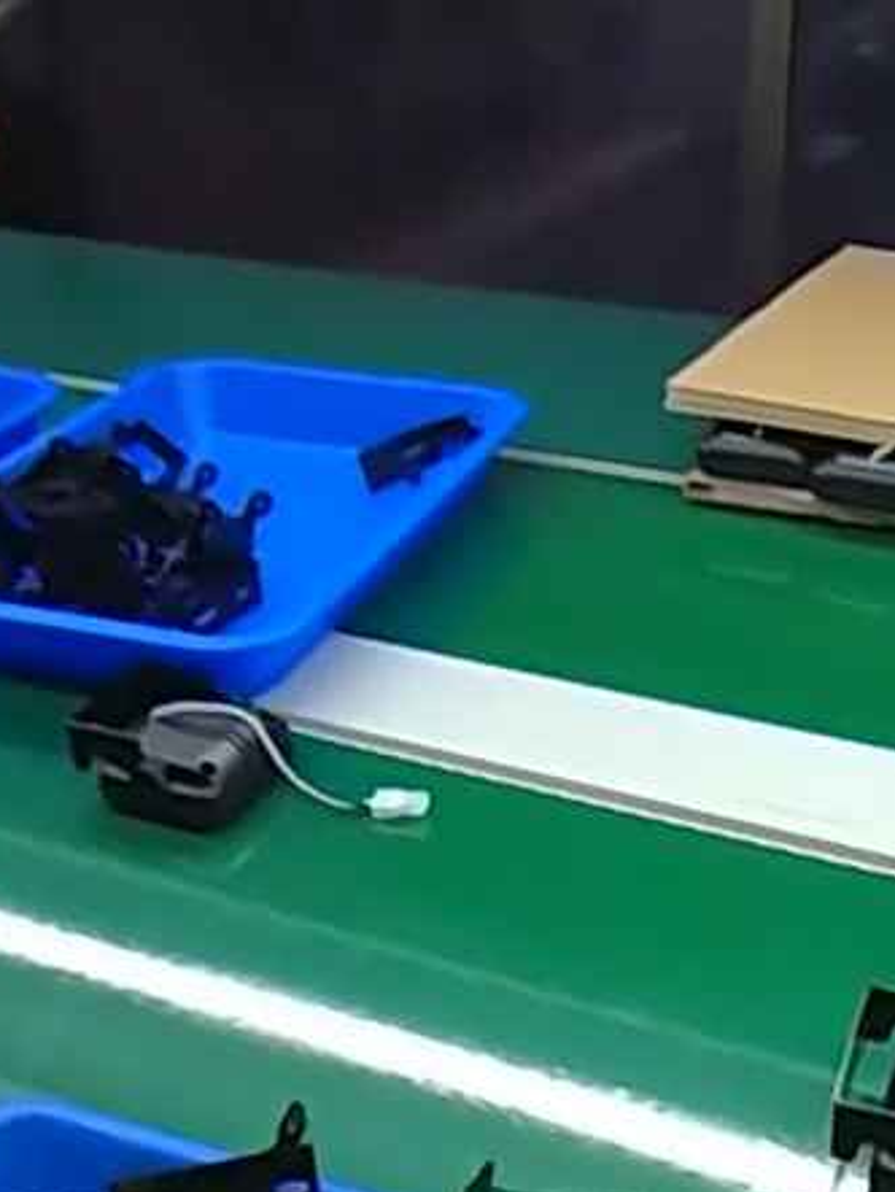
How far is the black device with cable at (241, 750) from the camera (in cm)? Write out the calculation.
Edge pixels: (117, 679), (413, 821)
Actual size ≈ 14.4 cm
Apparent size = √((413 - 117)² + (821 - 679)²) = 328 px
Focal length ≈ 1670 px
Depth = focal length × actual size / apparent size = 1670 × 14.4 / 328 = 73.3 cm
